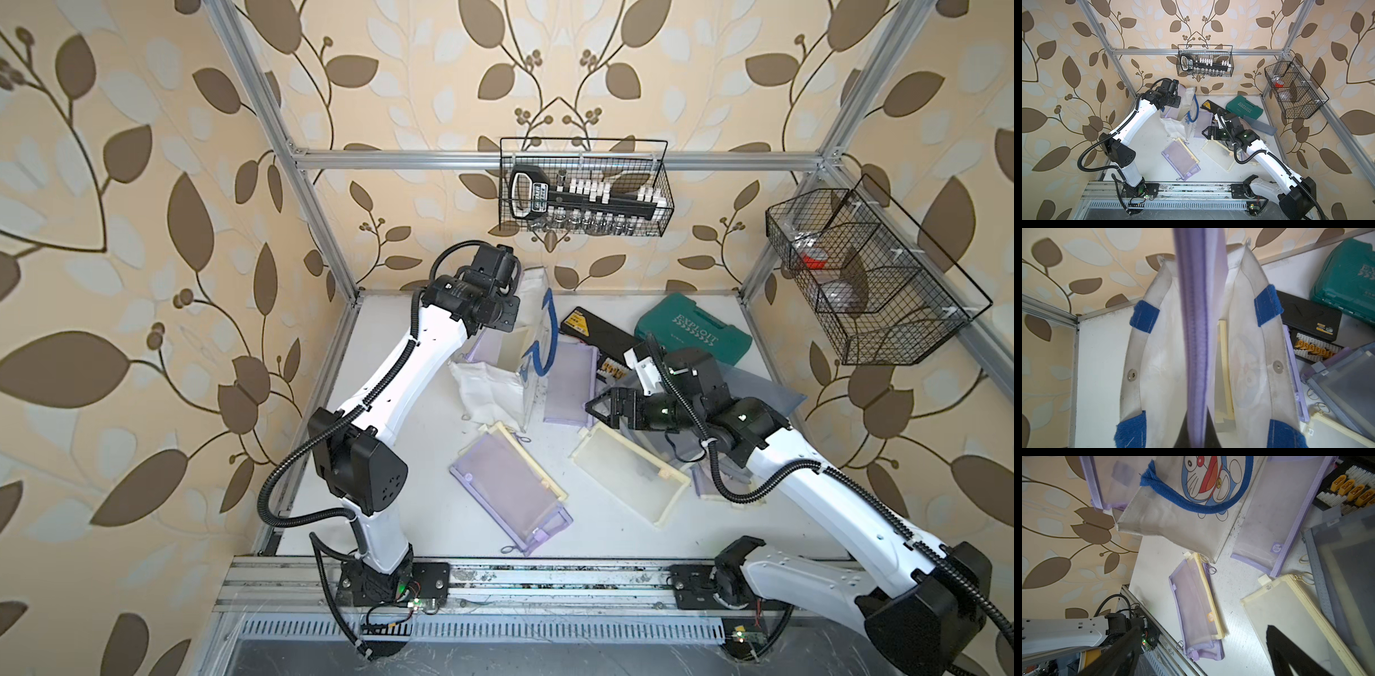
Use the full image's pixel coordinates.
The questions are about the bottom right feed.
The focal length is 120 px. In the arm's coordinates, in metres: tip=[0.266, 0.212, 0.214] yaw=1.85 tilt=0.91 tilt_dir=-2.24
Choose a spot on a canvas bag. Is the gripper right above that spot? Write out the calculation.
Canvas bag: pixel (1167, 518)
Spot straight below the gripper: (1262, 610)
Error right in the picture ≈ -0.103 m
Error up in the picture ≈ 0.149 m
Picture right, in the arm's axes = (cos(yaw), sin(yaw)) = (cos(1.85), sin(1.85)) = (-0.276, 0.961)
Picture up, in the arm's axes = (-sin(yaw), cos(yaw)) = (-0.961, -0.276)
Move = error right · picture right + error up · picture up = -0.103 · (-0.276, 0.961) + 0.149 · (-0.961, -0.276) = (-0.115, -0.140) m
Goal = tip + move = (0.266, 0.212) + (-0.115, -0.140) = (0.151, 0.072) m
Distance to move = √((-0.115)² + (-0.140)²) = 0.181 m
Lined up (within 0.02 m)? 0.181 ≥ 0.02, so no
